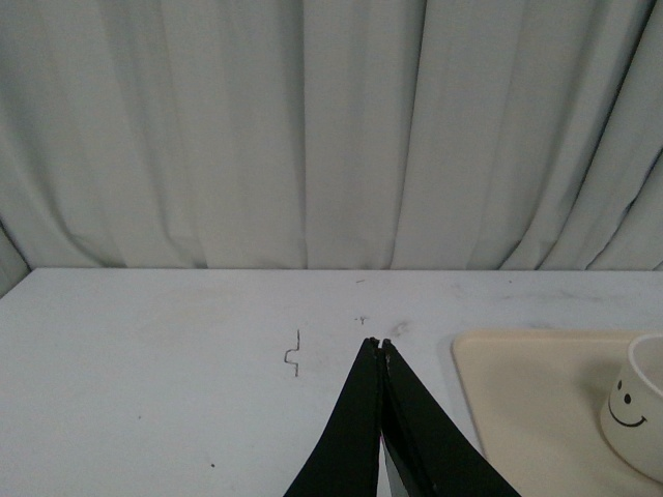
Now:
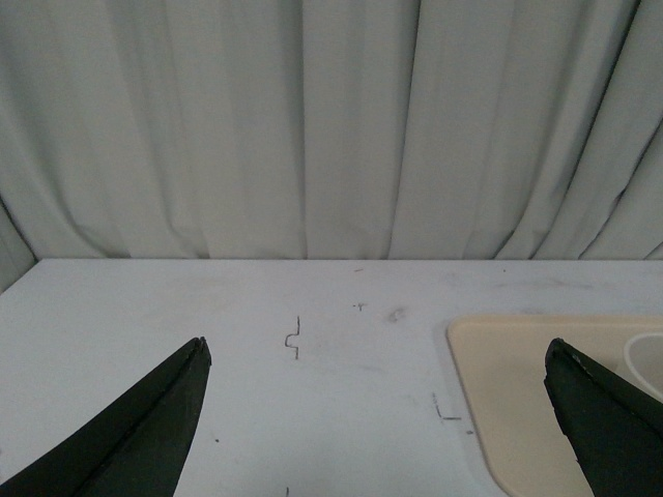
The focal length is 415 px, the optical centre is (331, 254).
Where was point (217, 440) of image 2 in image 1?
[212, 465]
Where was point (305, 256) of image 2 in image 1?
[305, 266]
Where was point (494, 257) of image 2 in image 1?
[500, 267]
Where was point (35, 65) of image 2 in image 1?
[26, 71]
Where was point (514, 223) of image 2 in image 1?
[520, 232]
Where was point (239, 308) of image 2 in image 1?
[237, 321]
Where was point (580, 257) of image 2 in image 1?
[588, 268]
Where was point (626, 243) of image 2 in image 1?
[635, 253]
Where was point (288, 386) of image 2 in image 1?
[287, 406]
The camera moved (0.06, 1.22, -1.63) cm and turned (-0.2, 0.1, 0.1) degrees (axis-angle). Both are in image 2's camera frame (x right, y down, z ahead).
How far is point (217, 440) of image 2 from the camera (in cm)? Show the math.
In image 1: (212, 465)
Lens distortion: small
With the camera's turn undone = (212, 465) rotated by (0.2, -0.1, -0.1) degrees = (212, 463)
Disparity in y = 463 - 440 = 23 px
Pixels from centre = 463 - 254 = 209 px
Depth = (focal length * move down - pixels from centre * move ahead) / disparity = (415 * 1.22 - 209 * (-1.63)) / 23 = (506.3 - (-340.67)) / 23 = 846.97 / 23 = 36.8 cm
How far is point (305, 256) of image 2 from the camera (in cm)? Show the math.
In image 1: (305, 266)
Lens distortion: small
With the camera's turn undone = (305, 266) rotated by (0.2, -0.1, -0.1) degrees = (304, 265)
Disparity in y = 265 - 256 = 9 px, too small to triangulate
Estimated depth ~ 60.5 cm
